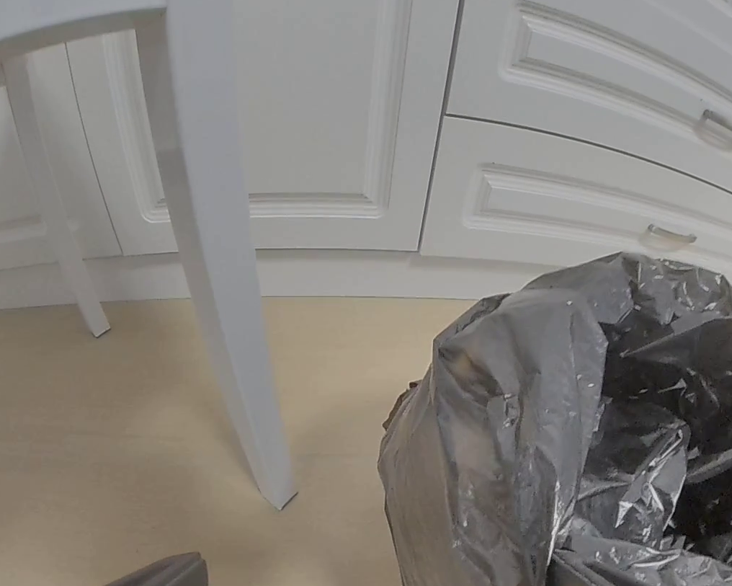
> What depth would a depth sensor at the camera report for point (550, 472)? A rough figure will do. Spell it out.
seventy-nine millimetres
> Please determine whether point (152, 579) is closer to the camera than point (627, 185).
yes
> From where this photo was taken, how far away is point (401, 220)? A rough figure will do. Spell it out.
four hundred seventy-seven millimetres
> Let me know the depth of point (452, 177). A rough figure will do. Spell it out.
four hundred forty-six millimetres
